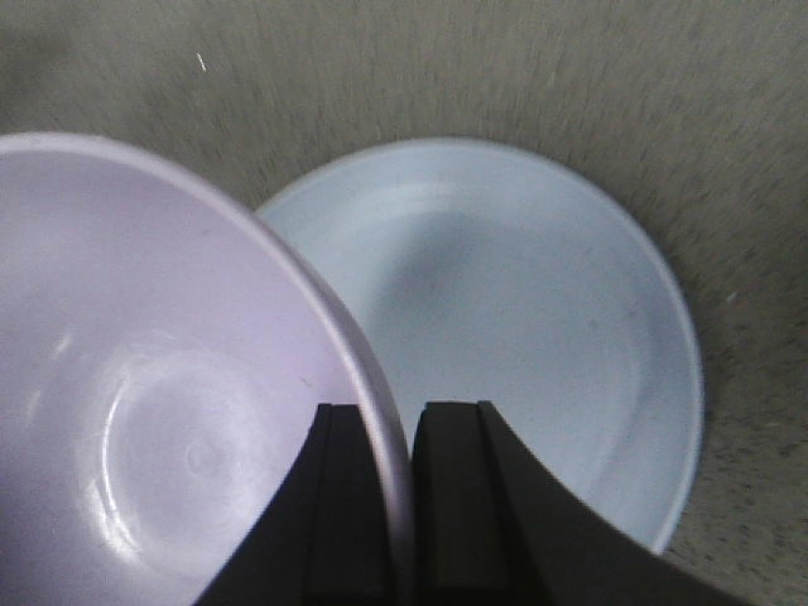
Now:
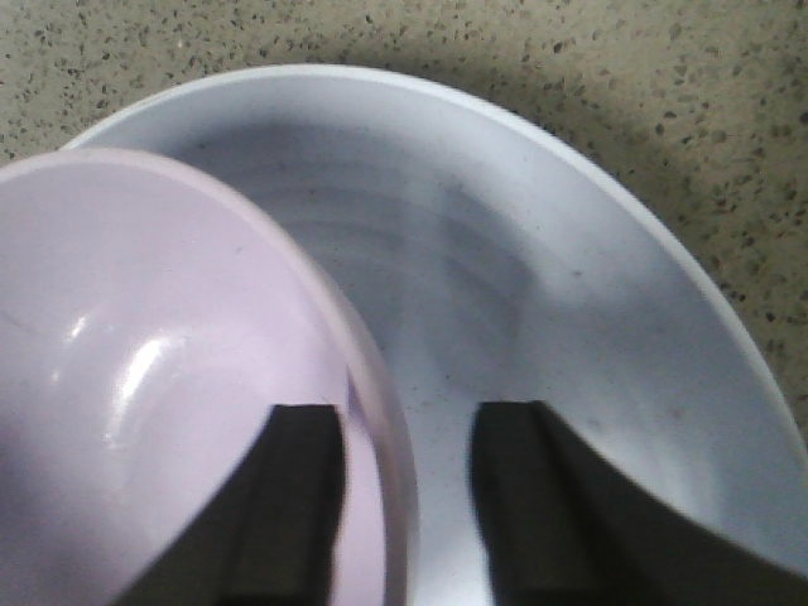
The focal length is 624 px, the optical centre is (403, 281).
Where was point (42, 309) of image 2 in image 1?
[313, 239]
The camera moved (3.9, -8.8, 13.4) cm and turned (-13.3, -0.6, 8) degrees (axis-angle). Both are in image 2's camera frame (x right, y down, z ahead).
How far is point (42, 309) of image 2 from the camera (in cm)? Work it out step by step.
Match in image 1: (313, 239)
Lens distortion: small
Corrected for the turn = (313, 239) rotated by (13.3, 0.6, -8) degrees = (301, 102)
Parallax in x = 301 − 42 = 259 px
Pixels from centre = 301 − 403 = -102 px
Depth = (focal length × move right − pixels from centre × move ahead) / parallax = (624 × 3.9 − (-102) × 13.4) / 259 = (2433.6 − (-1366.8)) / 259 = 3800.4 / 259 = 14.7 cm
